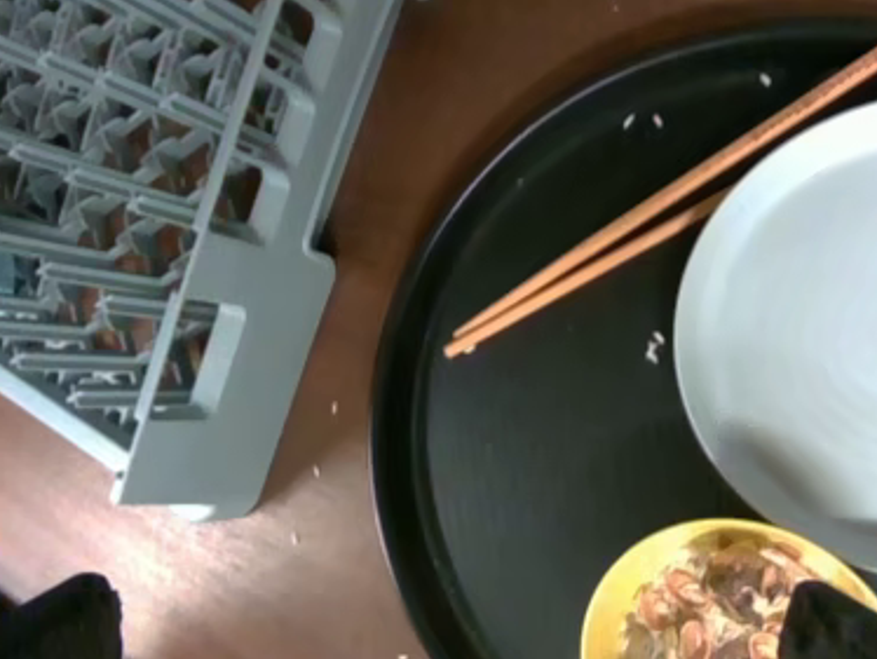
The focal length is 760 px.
### Relative to the round black tray at (538, 456), is the gripper positioned on the left or the right in this image?
left

### in the photo, does the round black tray at (538, 456) have to go down or up to get to the yellow bowl at (643, 561)?
down

### which direction does the yellow bowl at (643, 561) need to go to line up with the gripper, right or left as seen in the picture?
left

### Does forward motion of 0.1 metres put the gripper's fingertips on the far side of the point level with the round black tray at (538, 456)? (Y/N)
N

### Does the gripper overshoot the yellow bowl at (643, 561) with its fingertips when it advances 0.07 metres in its pointing direction? (Y/N)
N

